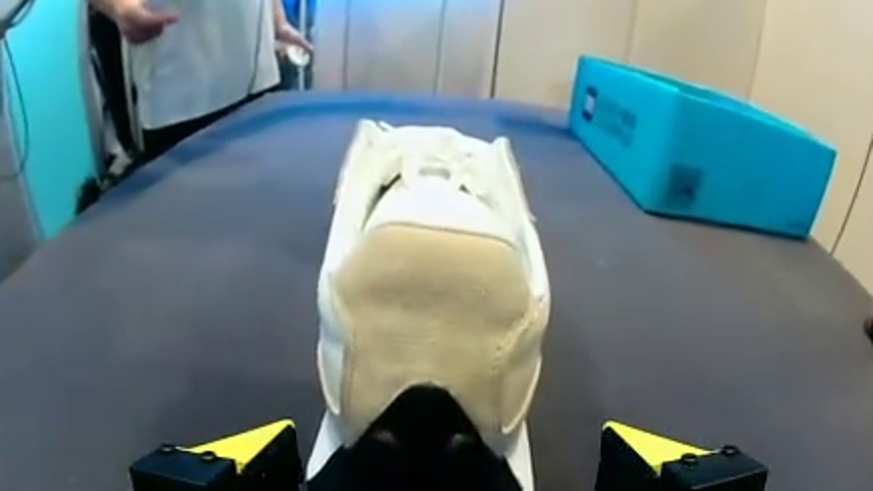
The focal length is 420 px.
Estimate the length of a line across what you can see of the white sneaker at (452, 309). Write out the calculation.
Real span ≈ 6.2 cm
Edge pixels: (319, 299), (547, 317)
Span in pixels = √((547 - 319)² + (317 - 299)²) = 229 px
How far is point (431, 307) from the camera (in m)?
0.103
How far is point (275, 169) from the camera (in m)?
0.447
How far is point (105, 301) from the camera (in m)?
0.232
